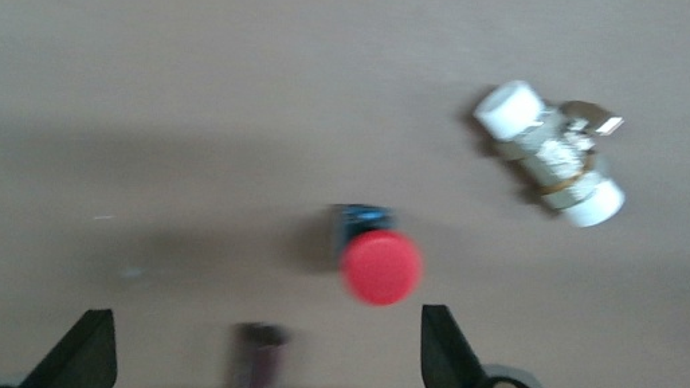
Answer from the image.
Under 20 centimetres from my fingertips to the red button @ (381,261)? yes
